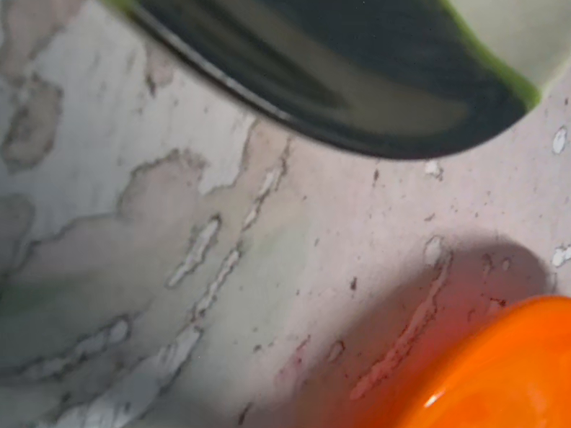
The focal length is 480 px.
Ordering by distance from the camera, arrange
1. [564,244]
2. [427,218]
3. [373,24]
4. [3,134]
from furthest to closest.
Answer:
[564,244] > [427,218] > [373,24] > [3,134]

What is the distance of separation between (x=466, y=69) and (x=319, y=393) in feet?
0.209

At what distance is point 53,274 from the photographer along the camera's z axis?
0.063 meters

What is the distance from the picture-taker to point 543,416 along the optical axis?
0.412 feet

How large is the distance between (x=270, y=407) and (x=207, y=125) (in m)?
0.047

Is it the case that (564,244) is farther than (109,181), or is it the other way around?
(564,244)

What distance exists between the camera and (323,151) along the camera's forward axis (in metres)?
0.087

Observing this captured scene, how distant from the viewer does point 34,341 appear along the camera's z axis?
6.2 centimetres

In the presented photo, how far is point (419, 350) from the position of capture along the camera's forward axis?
4.34 inches

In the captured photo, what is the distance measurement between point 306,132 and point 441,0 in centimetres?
4.1

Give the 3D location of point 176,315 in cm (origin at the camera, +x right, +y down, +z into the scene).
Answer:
(-1.7, 1.5, 7.3)

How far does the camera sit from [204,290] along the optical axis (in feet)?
0.248

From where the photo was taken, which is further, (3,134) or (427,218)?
(427,218)

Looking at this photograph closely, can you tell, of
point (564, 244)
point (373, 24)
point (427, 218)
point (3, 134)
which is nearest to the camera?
point (3, 134)

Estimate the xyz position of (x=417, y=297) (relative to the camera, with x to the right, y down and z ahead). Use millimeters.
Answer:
(30, 19, 107)

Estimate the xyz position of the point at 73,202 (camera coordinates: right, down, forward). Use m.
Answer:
(-0.027, -0.001, 0.064)

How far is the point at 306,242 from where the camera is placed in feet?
0.284

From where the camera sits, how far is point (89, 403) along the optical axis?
6.6 cm

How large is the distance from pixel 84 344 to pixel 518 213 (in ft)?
0.363

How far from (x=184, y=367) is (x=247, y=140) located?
1.36 inches

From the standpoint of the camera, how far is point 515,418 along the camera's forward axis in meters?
0.120

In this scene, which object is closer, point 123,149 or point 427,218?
point 123,149

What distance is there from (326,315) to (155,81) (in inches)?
1.90
